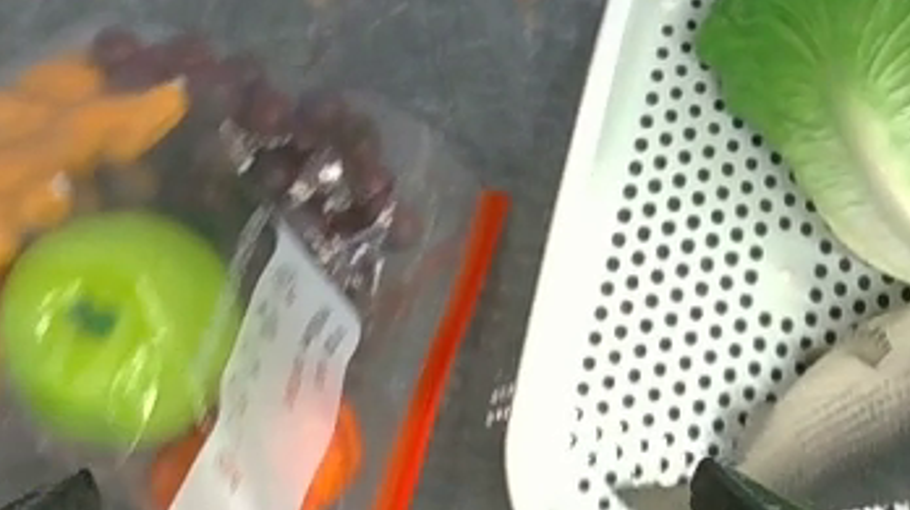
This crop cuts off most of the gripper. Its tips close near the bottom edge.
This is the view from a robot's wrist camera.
Which one is closer to the fingertips here, the basket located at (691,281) or the green apple? -> the green apple
